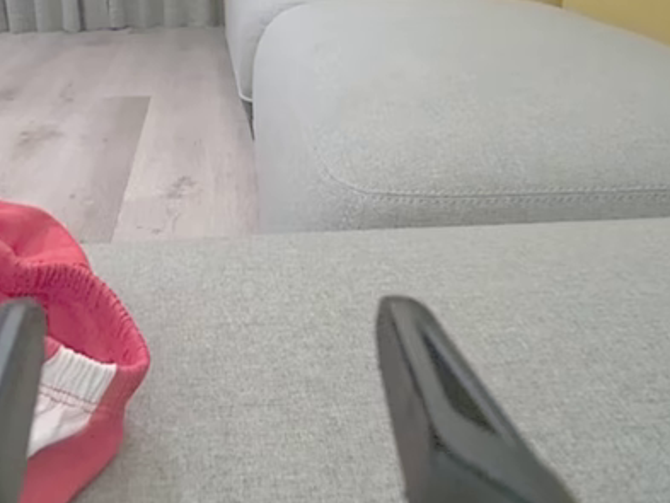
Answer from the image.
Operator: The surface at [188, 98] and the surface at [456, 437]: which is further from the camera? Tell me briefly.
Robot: Looks like the surface at [188, 98].
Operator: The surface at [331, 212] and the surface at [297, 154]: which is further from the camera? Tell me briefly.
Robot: Looks like the surface at [297, 154].
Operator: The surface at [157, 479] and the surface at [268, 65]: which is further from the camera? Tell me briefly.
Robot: Looks like the surface at [268, 65].
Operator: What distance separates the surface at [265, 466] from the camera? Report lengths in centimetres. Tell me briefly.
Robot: Approximately 27.5 cm.
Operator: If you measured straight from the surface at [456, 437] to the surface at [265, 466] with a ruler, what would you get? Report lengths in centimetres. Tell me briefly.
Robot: ~20.2 cm
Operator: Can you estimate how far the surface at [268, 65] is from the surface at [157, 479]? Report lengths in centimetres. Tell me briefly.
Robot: 116.0 cm or so.
